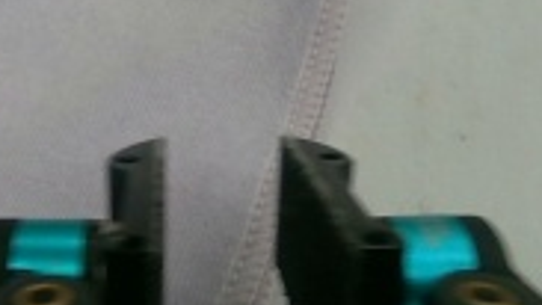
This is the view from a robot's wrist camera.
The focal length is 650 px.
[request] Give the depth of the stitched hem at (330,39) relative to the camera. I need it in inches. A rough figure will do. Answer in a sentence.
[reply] From where the picture was taken, the stitched hem at (330,39) is about 6 inches away.
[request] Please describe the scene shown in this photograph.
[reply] A pale greyish-lavender cloth with a stitched edge lies over a light, plain surface that is visible on the right. Two black gripper fingers, with teal parts beside them, reach into the view from the bottom.
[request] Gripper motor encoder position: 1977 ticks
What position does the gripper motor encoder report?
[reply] The gripper motor encoder reports a position of 1977 ticks.
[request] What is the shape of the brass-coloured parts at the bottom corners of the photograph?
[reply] The brass-coloured parts appear round.
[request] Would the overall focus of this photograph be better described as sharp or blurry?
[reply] Blurry
